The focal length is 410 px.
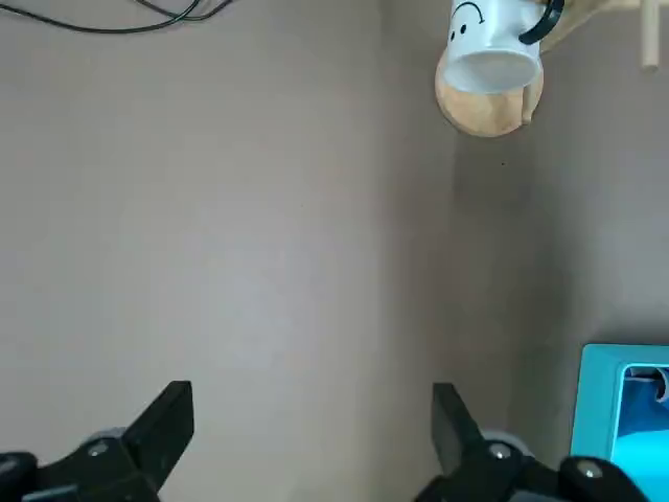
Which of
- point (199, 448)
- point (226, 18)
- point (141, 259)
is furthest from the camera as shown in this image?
point (199, 448)

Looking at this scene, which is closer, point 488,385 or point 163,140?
point 163,140

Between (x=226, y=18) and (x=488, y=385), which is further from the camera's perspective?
(x=488, y=385)

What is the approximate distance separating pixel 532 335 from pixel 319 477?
1.341ft

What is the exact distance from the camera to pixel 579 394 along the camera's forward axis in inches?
24.80

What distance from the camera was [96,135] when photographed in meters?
0.582

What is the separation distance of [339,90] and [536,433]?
615 millimetres

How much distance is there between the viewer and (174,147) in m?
0.585

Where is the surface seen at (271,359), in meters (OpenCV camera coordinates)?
(-0.101, 0.158, 0.628)

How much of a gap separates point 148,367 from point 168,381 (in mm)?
37

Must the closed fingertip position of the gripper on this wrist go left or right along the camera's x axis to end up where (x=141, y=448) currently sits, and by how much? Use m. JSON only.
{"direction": "left", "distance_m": 0.043}

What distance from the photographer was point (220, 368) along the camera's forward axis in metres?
0.629

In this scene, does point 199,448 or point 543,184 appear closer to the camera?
point 543,184

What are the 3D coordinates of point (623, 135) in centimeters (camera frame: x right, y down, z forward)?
(41.9, -17.7, 58.6)

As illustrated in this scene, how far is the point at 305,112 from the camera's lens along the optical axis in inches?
22.84

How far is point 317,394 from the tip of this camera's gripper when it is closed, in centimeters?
50.8

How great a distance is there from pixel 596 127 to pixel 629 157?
6.8 centimetres

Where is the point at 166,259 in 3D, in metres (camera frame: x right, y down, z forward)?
(-0.254, 0.005, 0.607)

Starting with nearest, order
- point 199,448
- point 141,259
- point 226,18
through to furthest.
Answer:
point 226,18 < point 141,259 < point 199,448

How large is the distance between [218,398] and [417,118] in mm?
522

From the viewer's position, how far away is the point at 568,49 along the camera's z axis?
0.570 meters

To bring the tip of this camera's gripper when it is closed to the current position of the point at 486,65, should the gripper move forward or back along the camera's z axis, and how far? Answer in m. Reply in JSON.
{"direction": "forward", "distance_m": 0.242}

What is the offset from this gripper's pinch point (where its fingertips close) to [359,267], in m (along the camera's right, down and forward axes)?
(0.042, -0.035, 0.454)

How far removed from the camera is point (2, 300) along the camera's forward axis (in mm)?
612

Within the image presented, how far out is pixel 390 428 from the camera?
64.4cm

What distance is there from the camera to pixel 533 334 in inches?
24.60

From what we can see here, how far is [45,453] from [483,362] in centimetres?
71.2
